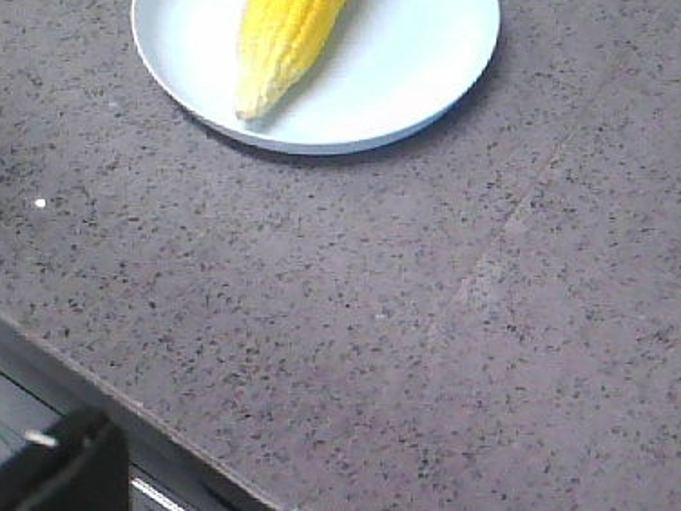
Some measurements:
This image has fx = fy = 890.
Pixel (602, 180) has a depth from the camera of 413 mm.
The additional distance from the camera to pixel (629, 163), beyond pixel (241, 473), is 81 mm.
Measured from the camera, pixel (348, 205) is 405 mm away.
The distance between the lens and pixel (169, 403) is 353 mm.
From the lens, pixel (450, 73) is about 437 mm away.
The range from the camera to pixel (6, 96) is 439 mm.
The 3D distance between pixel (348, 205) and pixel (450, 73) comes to 90 mm.
